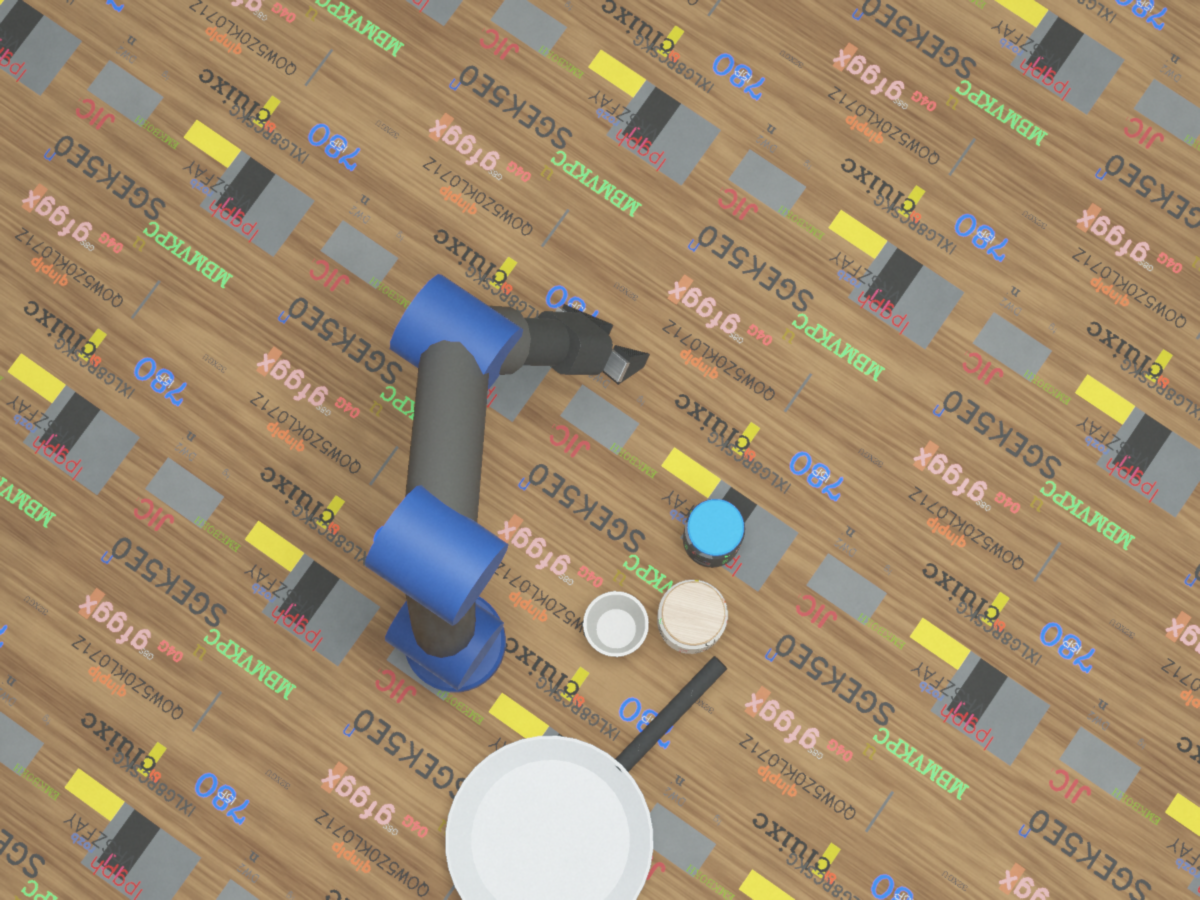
Depth reading at the spot at <492, 39>? Give it in m.
Answer:
2.74
Kindly provide the distance between the cup seen at <615, 624> and the pan seen at <560, 816>. Give it in m.
Answer:
0.23
For my depth test, please say which of the spot at <591, 347> and the spot at <734, 106> is the farther object.
Answer:
spot at <734, 106>
What is the depth value of the cup seen at <615, 624>? Give it in m.
Answer:
2.62
